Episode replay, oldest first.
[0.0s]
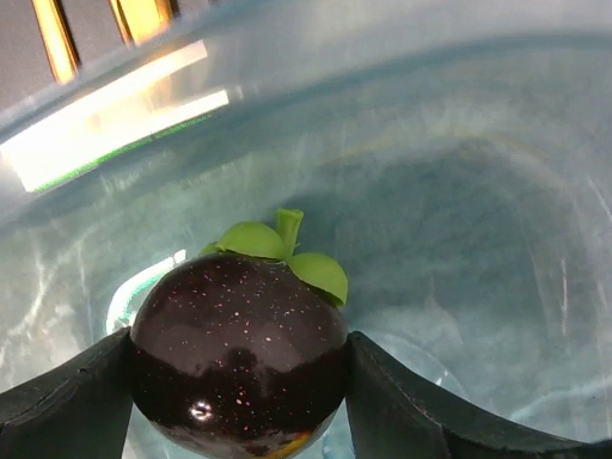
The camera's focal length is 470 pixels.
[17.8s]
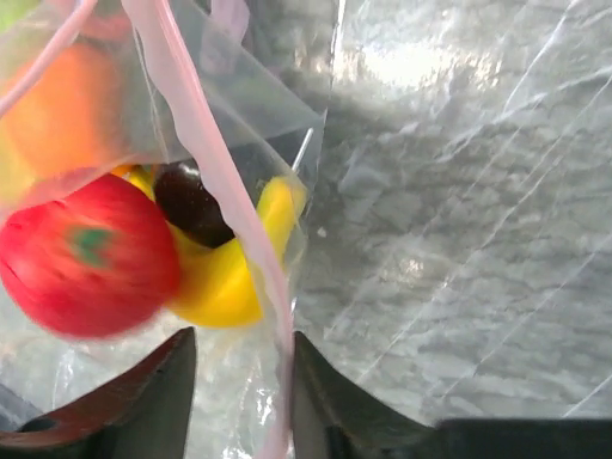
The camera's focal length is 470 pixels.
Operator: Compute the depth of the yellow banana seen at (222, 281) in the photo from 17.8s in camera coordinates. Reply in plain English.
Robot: The distance between the lens and the yellow banana seen at (222, 281) in the photo from 17.8s is 18.4cm.
